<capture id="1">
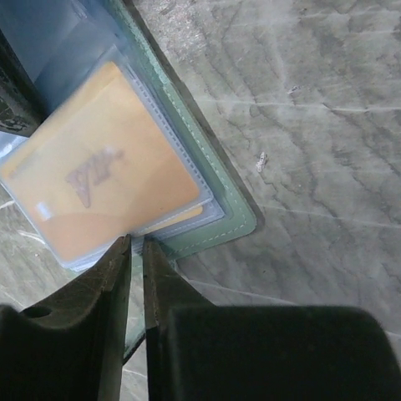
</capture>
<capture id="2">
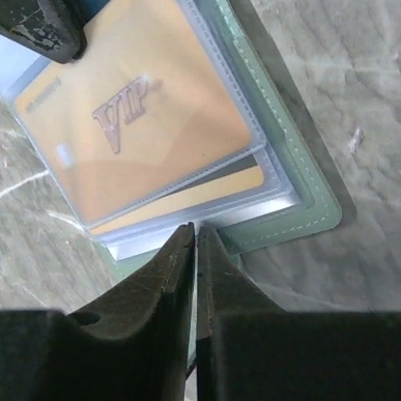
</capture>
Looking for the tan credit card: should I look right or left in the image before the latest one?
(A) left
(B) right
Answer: A
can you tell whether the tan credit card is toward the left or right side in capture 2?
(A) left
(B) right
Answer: A
